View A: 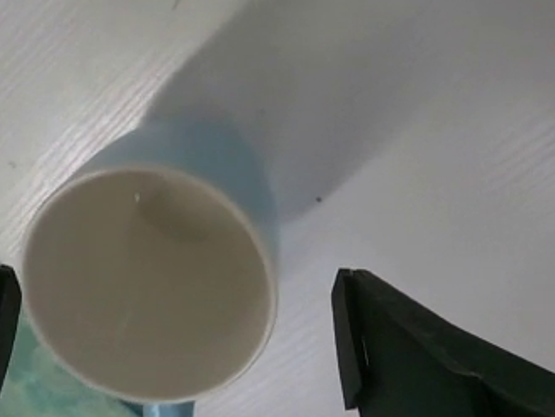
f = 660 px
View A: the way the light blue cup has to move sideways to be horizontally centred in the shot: right.
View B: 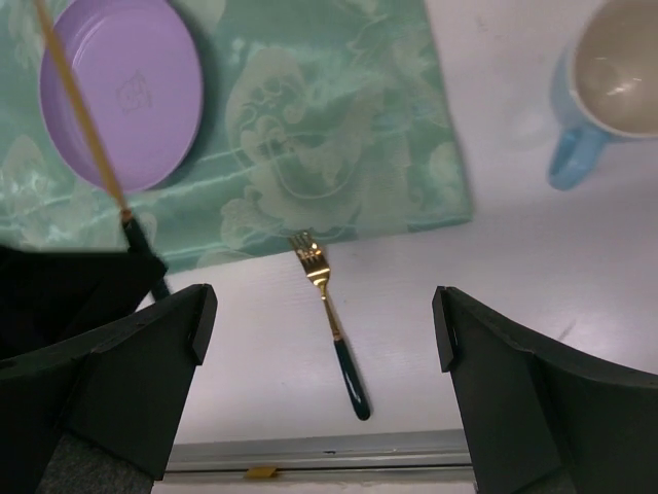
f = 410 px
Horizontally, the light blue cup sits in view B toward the right.
